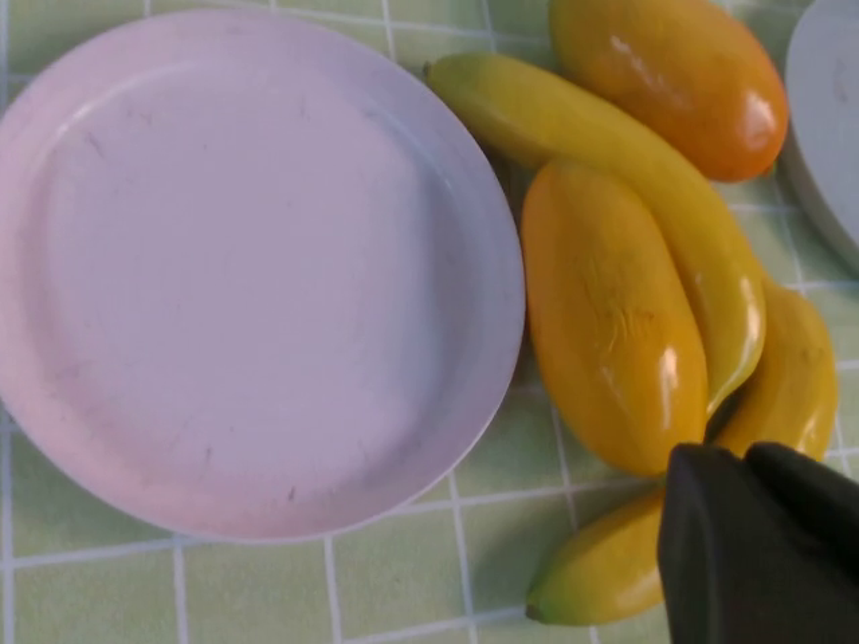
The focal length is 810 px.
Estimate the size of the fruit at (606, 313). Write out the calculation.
Real size ≈ 12.2 cm
Edge pixels: (555, 160), (660, 473)
Size in the image = √((660 − 555)² + (473 − 160)²) = 330 px
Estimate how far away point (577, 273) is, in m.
0.28
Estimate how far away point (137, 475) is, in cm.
25.1
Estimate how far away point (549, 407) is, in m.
0.32
